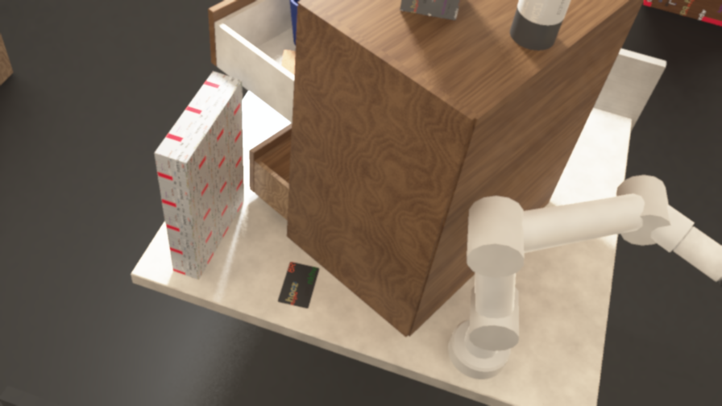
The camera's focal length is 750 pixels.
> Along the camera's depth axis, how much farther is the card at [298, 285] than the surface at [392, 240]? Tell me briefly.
Estimated 18 centimetres.
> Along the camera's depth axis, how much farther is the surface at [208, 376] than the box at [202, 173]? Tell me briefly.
Estimated 87 centimetres.
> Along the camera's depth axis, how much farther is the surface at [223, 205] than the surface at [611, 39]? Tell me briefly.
Estimated 18 centimetres.
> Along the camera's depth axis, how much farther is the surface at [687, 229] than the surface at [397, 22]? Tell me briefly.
Estimated 17 centimetres.
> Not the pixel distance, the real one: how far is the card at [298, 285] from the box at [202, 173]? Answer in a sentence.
The distance is about 28 centimetres.
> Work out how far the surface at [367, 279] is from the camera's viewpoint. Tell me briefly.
Maybe 124 centimetres.
